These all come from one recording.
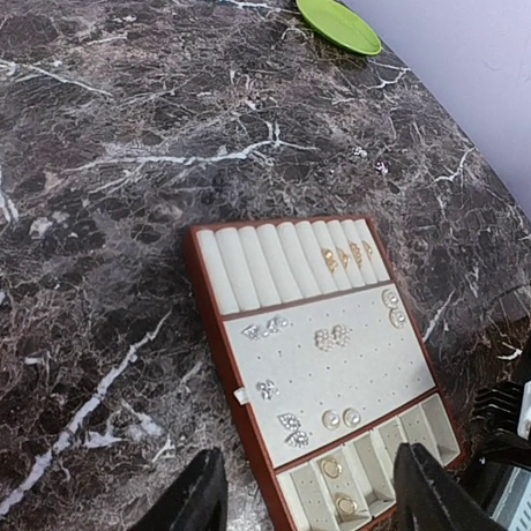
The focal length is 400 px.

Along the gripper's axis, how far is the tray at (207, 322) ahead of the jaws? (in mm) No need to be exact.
130 mm

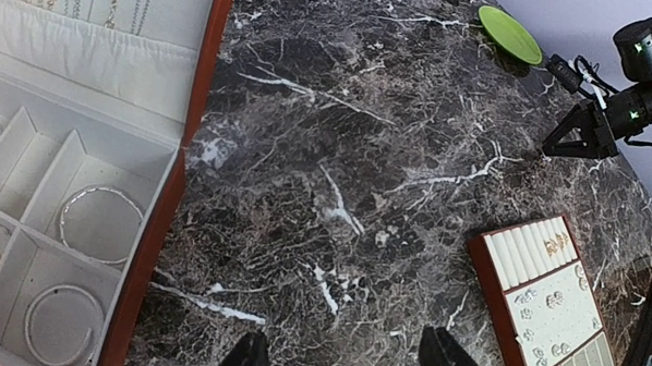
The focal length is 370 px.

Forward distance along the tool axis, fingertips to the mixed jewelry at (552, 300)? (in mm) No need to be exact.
164 mm

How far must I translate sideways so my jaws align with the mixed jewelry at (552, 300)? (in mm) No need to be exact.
213 mm to the right

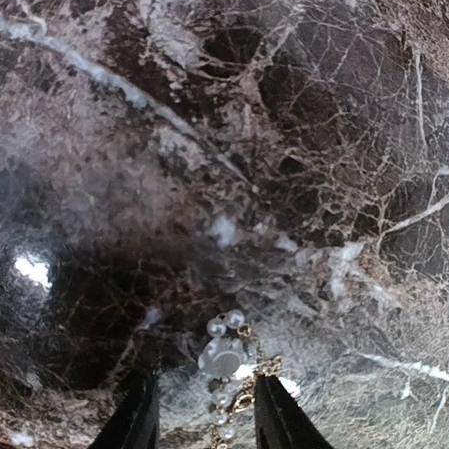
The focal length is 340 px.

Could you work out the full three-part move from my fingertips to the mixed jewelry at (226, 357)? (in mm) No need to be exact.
6 mm to the right, then 4 mm up, then 11 mm forward

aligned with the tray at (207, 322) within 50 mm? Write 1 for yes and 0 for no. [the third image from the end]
0

